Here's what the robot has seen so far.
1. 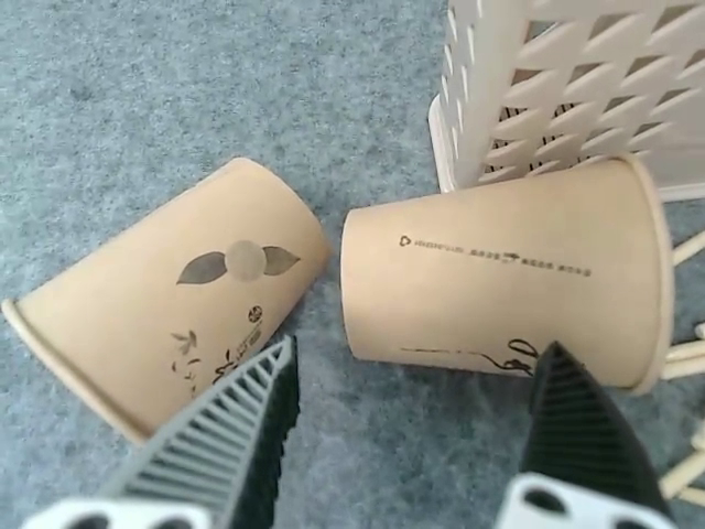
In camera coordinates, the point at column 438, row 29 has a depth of 22.6 cm.
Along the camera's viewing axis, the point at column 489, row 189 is 14.4 cm out.
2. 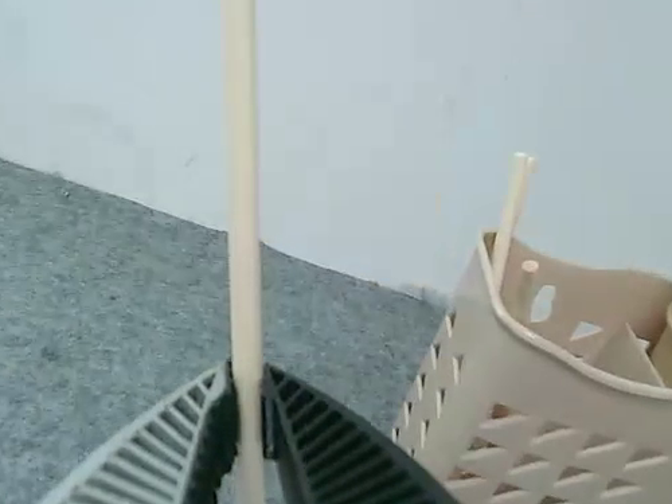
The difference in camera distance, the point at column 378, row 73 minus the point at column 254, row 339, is 27.1 cm.
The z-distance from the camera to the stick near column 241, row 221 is 12.7 cm.
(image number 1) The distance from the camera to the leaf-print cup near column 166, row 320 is 13.5 cm.
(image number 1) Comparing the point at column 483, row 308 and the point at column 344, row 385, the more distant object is the point at column 344, row 385.
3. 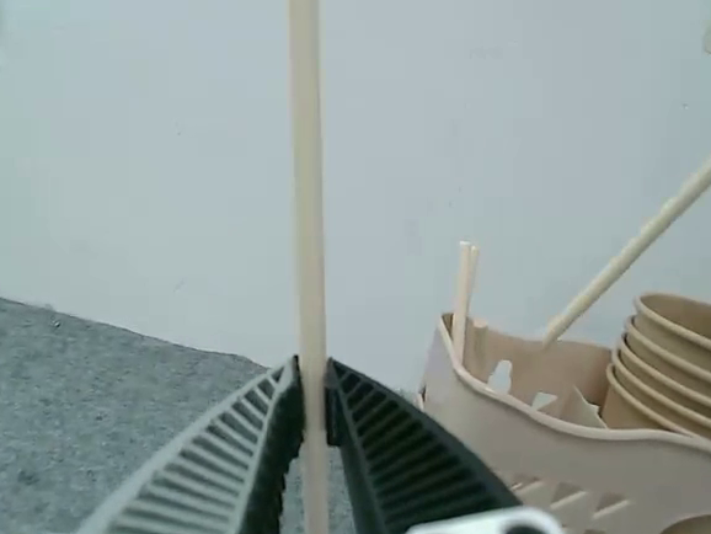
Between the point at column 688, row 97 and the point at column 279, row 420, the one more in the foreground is the point at column 279, row 420.
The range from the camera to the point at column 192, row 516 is 8.1 cm.
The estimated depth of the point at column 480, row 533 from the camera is 7.2 cm.
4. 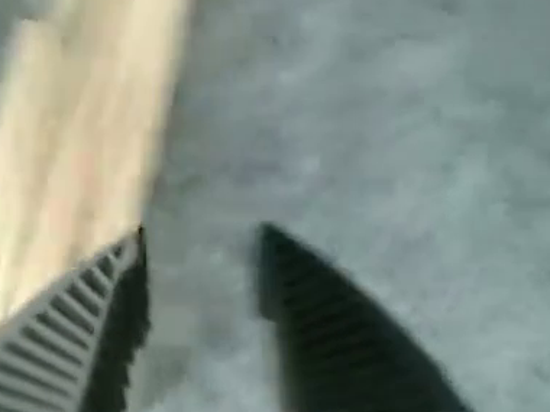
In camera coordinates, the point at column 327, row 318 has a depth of 10.4 cm.
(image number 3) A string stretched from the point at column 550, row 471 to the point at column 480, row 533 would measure 16.3 cm.
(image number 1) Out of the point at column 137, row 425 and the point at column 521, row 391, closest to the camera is the point at column 137, row 425.
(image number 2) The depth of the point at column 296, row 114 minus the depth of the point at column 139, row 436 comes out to 32.3 cm.
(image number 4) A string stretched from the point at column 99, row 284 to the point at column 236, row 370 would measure 6.5 cm.
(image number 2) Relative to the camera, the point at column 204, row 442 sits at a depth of 10.1 cm.
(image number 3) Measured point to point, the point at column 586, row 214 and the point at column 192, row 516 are 41.4 cm apart.
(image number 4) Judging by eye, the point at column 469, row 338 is 17.1 cm from the camera.
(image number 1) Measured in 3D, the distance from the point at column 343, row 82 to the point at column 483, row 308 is 13.3 cm.
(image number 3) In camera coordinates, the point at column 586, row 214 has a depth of 43.4 cm.
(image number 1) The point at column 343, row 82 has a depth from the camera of 22.0 cm.
